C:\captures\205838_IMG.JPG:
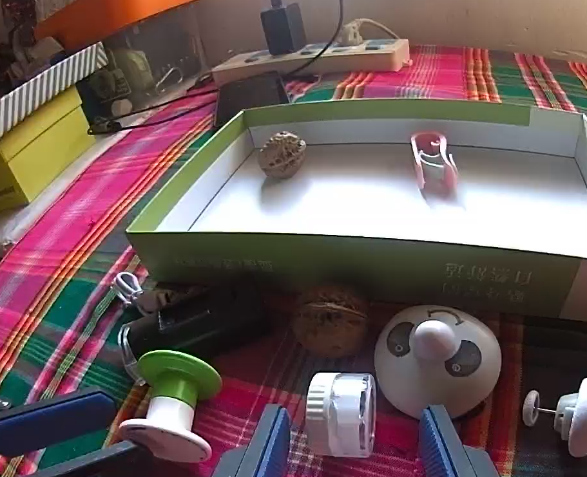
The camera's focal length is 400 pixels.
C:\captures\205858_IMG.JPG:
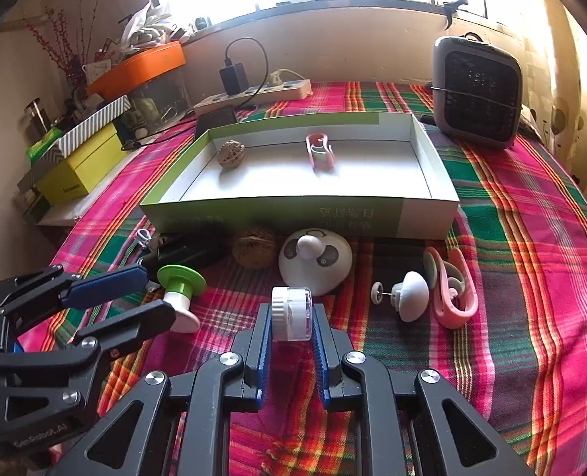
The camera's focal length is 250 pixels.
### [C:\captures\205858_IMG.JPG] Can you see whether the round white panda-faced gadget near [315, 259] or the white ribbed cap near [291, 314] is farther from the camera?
round white panda-faced gadget

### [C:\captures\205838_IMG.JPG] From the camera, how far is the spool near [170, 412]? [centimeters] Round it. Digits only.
12

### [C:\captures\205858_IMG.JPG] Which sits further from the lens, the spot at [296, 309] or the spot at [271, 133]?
spot at [271, 133]

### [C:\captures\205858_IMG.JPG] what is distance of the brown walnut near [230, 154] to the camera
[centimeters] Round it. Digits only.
24

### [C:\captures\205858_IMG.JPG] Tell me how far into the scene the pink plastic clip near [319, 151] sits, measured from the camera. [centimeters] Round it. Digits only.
22

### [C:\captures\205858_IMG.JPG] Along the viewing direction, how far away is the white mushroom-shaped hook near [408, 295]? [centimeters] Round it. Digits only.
11

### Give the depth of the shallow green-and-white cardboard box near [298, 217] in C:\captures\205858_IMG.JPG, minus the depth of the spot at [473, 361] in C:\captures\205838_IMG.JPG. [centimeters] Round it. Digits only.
5

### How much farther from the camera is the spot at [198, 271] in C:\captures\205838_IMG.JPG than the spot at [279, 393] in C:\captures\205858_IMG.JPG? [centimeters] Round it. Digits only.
9

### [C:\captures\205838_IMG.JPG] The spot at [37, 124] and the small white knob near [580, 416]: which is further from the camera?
spot at [37, 124]

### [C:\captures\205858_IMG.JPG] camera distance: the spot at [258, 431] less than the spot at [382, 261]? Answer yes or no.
yes

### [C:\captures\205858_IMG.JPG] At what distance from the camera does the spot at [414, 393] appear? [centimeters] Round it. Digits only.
6

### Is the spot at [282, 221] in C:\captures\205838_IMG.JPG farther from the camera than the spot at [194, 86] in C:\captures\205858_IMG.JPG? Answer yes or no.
no

